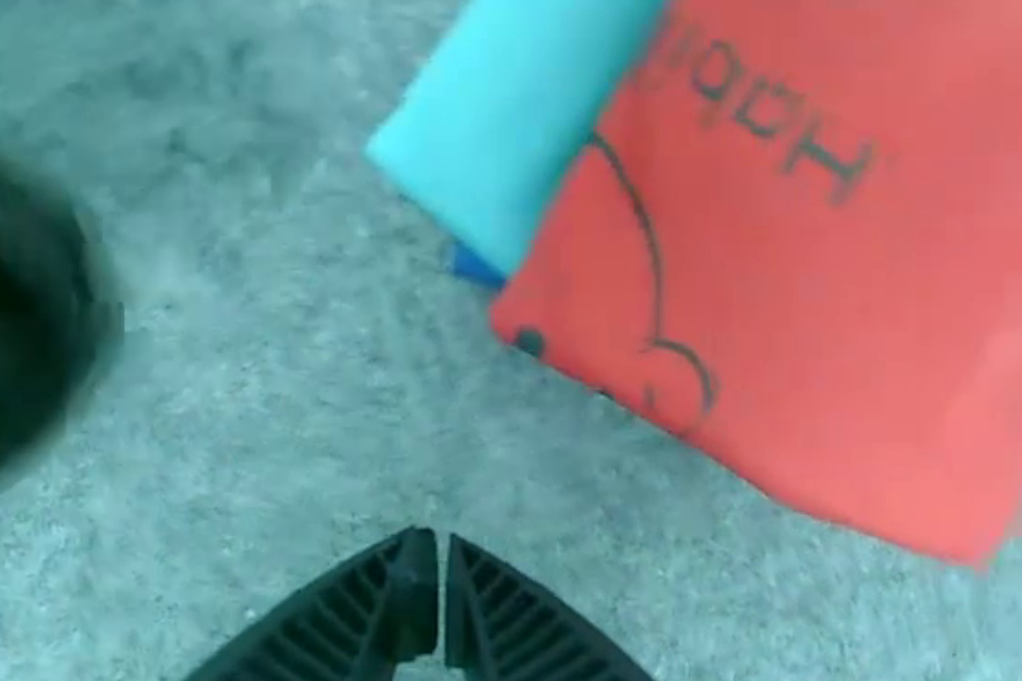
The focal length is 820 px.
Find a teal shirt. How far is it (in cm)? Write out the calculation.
Position in the image: (522, 90)
Endpoints: (436, 46), (587, 133)
Apparent span = √((587 − 436)² + (133 − 46)²) = 174 px
True span ≈ 4.3 cm
Distance from the camera = focal length × true span / apparent span = 820 × 4.3 / 174 = 20.3 cm
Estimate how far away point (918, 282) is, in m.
0.191
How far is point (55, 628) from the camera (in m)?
0.253
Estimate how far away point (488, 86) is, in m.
0.205
